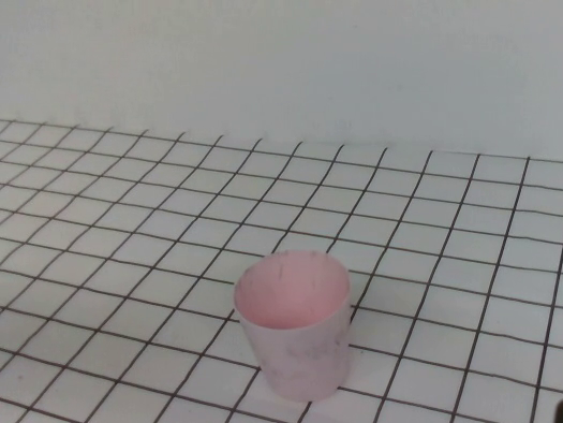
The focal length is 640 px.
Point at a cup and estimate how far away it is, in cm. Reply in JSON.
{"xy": [292, 297], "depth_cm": 43.4}
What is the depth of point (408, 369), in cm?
47.2
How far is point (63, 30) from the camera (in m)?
0.69
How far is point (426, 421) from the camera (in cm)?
43.9
